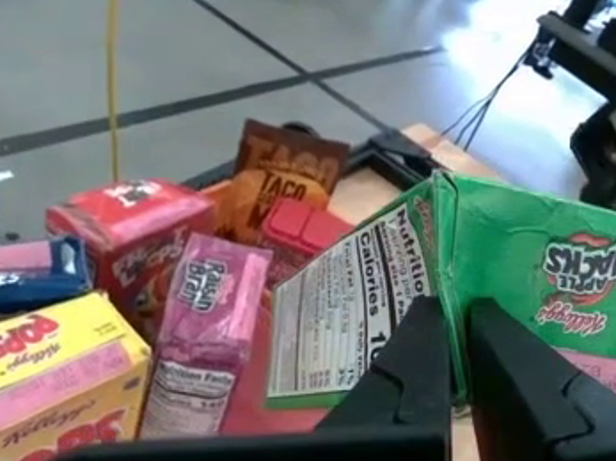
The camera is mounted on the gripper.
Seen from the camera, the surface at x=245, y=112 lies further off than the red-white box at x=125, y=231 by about 2.065 m.
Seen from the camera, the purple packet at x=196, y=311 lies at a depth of 0.267 m.
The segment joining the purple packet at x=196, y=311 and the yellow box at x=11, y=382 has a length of 0.074 m.
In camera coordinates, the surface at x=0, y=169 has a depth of 1.695 m.
